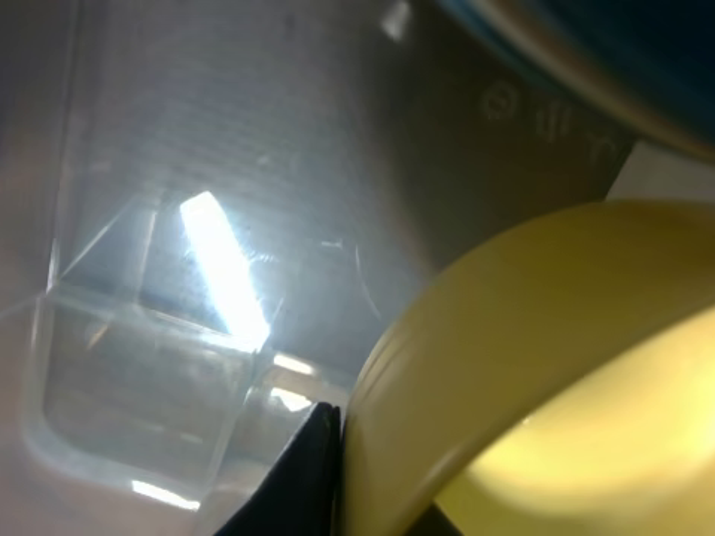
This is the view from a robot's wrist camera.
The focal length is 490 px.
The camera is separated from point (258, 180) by 14 cm.
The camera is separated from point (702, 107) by 13 cm.
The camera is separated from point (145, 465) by 18 cm.
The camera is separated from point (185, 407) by 17 cm.
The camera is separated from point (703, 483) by 13 cm.
